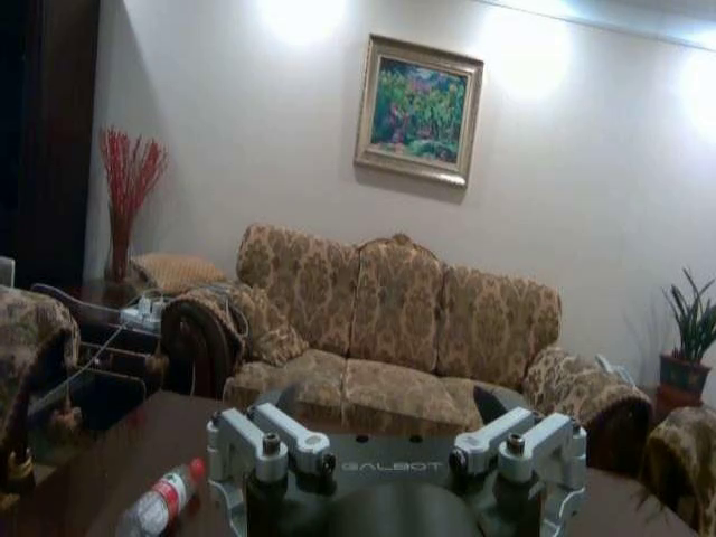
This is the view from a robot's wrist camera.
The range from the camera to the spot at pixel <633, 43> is 2.59 m.
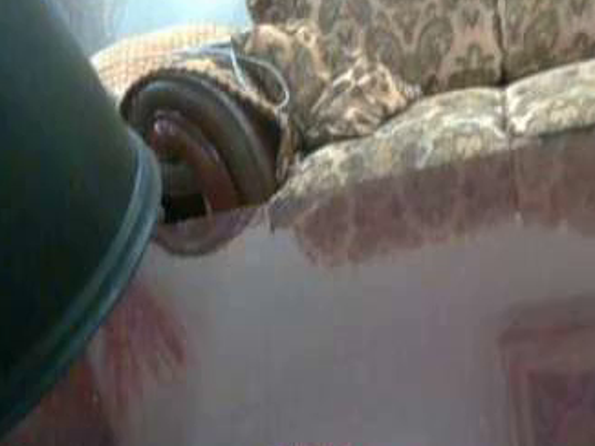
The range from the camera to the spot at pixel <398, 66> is 1.82 m.
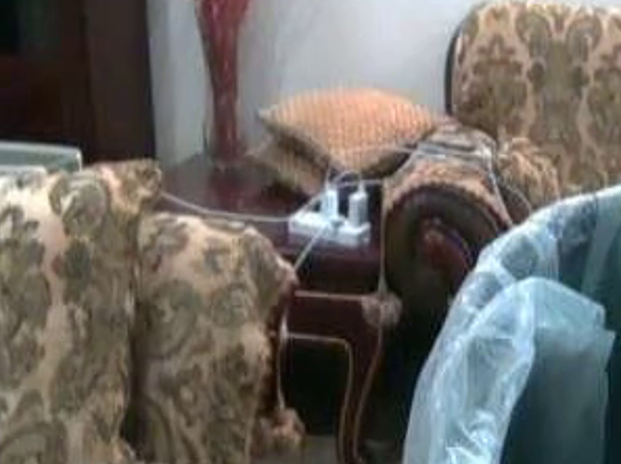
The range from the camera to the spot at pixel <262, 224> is 1.91 m.
